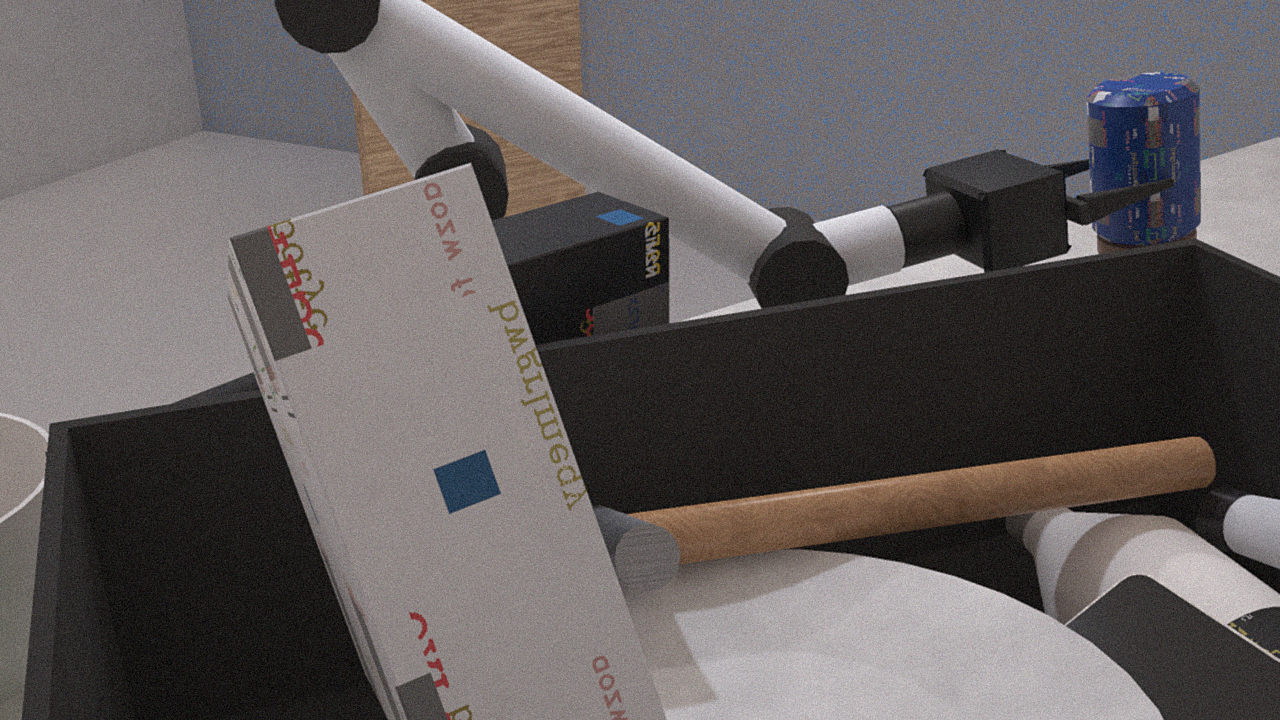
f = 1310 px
(1) Give me the range from the camera to the box at (435, 460). A rough figure will do.
Solution: 12 inches
(2) Give me the range from the camera to the jar at (1146, 150). A rough figure will do.
Solution: 34 inches
(3) Give me the range from the camera to the hammer at (893, 506). A rough figure will do.
Solution: 23 inches
(4) Give me the range from the camera to point (1170, 476). A rough figure will do.
Solution: 24 inches
(5) Give me the range from the camera to point (789, 270). A rough figure will do.
Solution: 32 inches
(6) Give me the range from the camera to point (155, 382). A rough figure will do.
Solution: 107 inches
(7) Work out which of point (212, 391) and point (977, 38) is closer to the camera.
Solution: Point (212, 391)
(8) what depth is point (453, 128) at
A rough figure will do.
Solution: 32 inches
